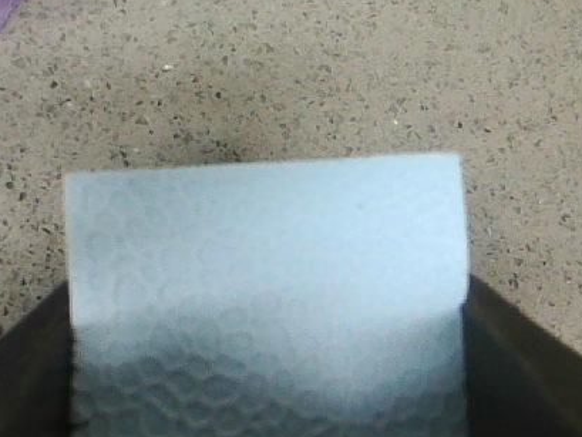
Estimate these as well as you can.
Question: From the viewpoint of this shot, is pixel (248, 46) under 20 inches away?
Answer: yes

Question: Please tell me the depth of pixel (441, 377) as seen from the camera. Roughly is fine. Don't use digits.
Answer: four inches

Question: What's the camera depth reading for pixel (372, 385)? Roughly is fine. Don't use digits.
Answer: four inches

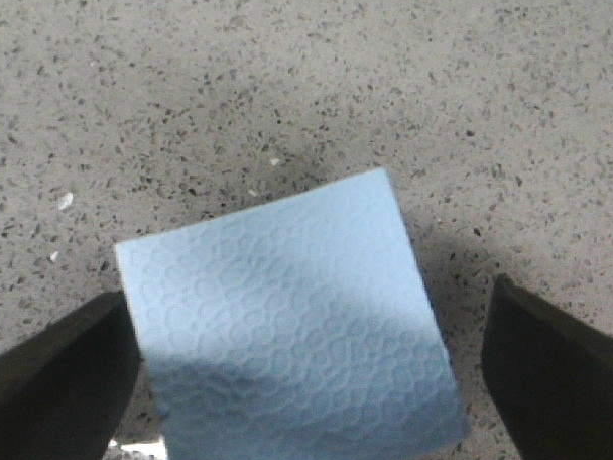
Question: From the viewpoint of this shot, is pixel (69, 303) under 10 inches away?
Answer: yes

Question: Please tell me the depth of pixel (214, 292) as seen from the camera. Roughly is fine. Don't use digits.
Answer: four inches

Question: What's the camera depth reading for pixel (496, 66)? Roughly is fine. Don't use digits.
Answer: seven inches

